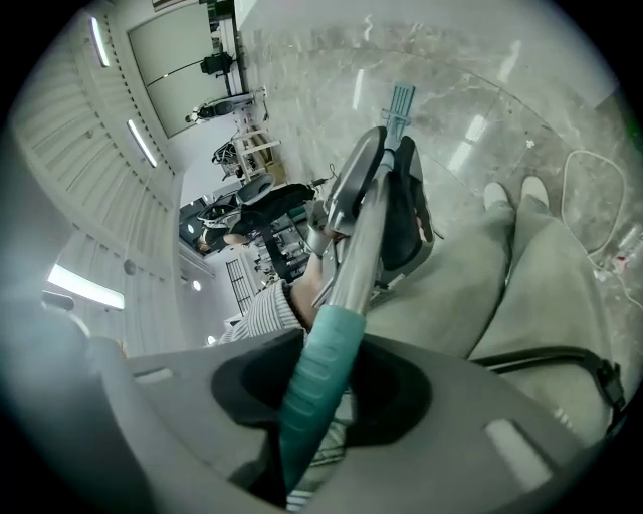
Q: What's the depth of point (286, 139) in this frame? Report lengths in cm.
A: about 183.9 centimeters
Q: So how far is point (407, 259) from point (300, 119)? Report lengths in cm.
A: about 186.9 centimeters
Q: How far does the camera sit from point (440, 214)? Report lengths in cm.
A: about 59.9 centimeters
